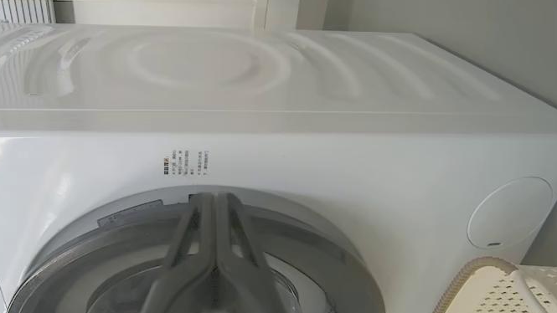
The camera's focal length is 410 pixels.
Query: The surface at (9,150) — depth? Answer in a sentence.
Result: Measured from the camera, the surface at (9,150) is 35.2 centimeters away.
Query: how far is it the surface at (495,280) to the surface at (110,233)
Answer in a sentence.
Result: In the real scene, the surface at (495,280) and the surface at (110,233) are separated by 42.6 centimeters, point to point.
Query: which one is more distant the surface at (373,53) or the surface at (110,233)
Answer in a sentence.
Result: Between the surface at (110,233) and the surface at (373,53), the one that lies farther from the camera is the surface at (373,53).
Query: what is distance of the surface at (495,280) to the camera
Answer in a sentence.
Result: Along the camera's viewing axis, the surface at (495,280) is 50.8 centimeters out.
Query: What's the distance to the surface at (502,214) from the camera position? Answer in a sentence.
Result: The z-distance from the camera to the surface at (502,214) is 51.6 centimeters.
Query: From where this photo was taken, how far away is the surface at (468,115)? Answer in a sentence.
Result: From where the picture was taken, the surface at (468,115) is about 48.5 centimeters away.
